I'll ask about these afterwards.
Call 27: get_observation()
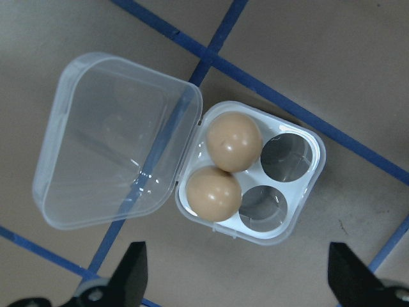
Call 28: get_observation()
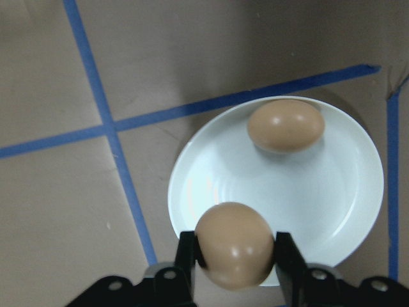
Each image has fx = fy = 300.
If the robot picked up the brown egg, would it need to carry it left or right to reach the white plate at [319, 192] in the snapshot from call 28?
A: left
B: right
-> B: right
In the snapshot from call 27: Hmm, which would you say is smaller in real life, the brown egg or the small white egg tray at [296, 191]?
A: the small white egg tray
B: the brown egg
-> B: the brown egg
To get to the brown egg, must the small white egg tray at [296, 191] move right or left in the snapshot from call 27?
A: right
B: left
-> B: left
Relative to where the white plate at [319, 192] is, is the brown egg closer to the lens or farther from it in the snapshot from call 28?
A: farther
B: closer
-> B: closer
